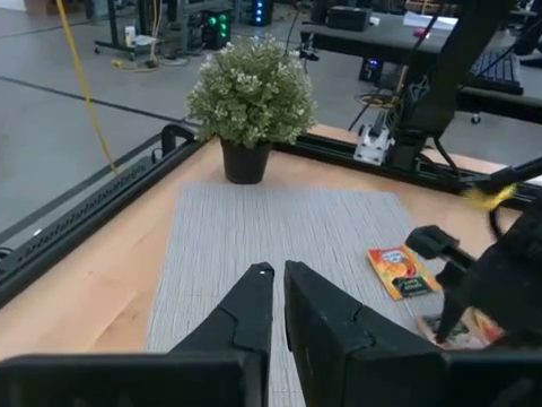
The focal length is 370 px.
The spot at pixel x=34, y=285 vs the orange sachet near x=401, y=271: is the first one farther from the camera? Write 1 for yes and 0 for no. -> 0
Less than 8 inches from the camera: is that where the spot at pixel x=239, y=231 is? Write 1 for yes and 0 for no. -> 0
Judge whether the spot at pixel x=5, y=63 lies more than 200 inches away from the camera. Write 1 for yes and 0 for no. -> 0
Of the spot at pixel x=479, y=245 and the spot at pixel x=300, y=166, which has the smaller depth? Reply in plain English. -> The closer one is the spot at pixel x=479, y=245.
